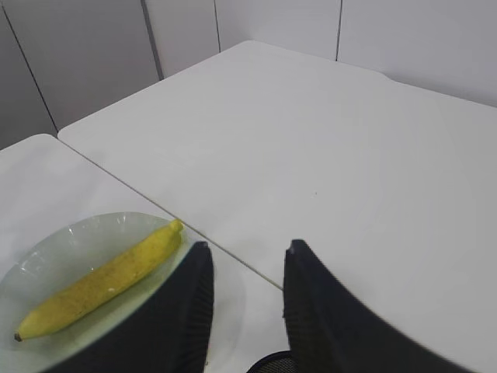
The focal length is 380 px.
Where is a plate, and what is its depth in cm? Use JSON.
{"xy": [46, 257], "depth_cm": 45.2}
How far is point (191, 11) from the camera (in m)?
1.26
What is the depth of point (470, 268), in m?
0.46
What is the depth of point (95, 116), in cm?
80.8
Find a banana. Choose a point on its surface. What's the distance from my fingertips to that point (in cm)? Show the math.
Where the fingertips would meet: at (246, 251), depth ≈ 12.1 cm
Banana: at (102, 284), depth ≈ 42.8 cm
Ahead = object depth - fingertip depth = 42.8 - 12.1 = 30.7 cm
Right of the fingertips ≈ -16.4 cm
Down from the fingertips ≈ 9.9 cm
Total distance = sqrt(ahead^2 + right^2 + down^2) = sqrt(30.7^2 + (-16.4)^2 + 9.9^2) = 36.2 cm
